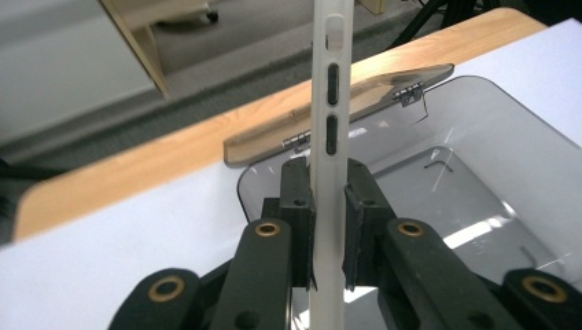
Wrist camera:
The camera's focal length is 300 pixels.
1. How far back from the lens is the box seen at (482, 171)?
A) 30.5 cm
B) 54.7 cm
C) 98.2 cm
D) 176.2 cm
A)
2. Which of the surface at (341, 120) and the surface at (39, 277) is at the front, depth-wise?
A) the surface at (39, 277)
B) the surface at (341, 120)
B)
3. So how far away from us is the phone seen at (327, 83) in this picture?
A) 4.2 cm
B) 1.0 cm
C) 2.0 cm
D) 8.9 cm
D)
